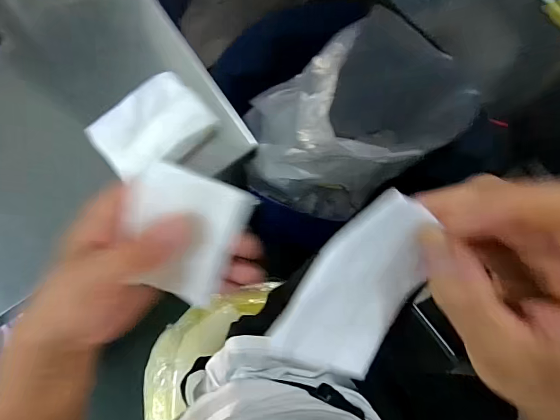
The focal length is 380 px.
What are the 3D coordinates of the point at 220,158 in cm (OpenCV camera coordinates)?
(-5.8, -4.9, 35.8)

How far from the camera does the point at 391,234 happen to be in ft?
0.582

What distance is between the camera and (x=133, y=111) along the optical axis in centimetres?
33.9

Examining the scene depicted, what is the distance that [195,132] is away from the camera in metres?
0.340

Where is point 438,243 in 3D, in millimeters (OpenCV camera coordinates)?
(70, 15, 176)

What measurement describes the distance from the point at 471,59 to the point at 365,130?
0.266m

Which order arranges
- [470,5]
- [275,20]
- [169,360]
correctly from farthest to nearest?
[275,20], [470,5], [169,360]

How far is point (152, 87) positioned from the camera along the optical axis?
34.3cm

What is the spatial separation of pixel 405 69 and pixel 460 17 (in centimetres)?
13.7

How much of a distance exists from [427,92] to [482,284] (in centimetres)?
77.3

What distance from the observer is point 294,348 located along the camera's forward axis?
0.190m

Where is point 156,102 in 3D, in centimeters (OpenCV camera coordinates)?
(-11.6, -10.1, 34.3)

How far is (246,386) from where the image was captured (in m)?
0.433

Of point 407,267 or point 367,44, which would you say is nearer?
point 407,267

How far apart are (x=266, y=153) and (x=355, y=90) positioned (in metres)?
0.309

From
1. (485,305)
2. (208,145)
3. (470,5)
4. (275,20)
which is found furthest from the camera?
(275,20)

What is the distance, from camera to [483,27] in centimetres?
73.6

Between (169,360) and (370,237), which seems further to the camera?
(169,360)

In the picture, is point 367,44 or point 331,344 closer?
point 331,344

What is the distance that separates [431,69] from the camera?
83.1cm

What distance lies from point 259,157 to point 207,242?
1.938ft

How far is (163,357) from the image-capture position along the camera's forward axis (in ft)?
2.105

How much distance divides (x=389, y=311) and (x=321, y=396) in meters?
0.280
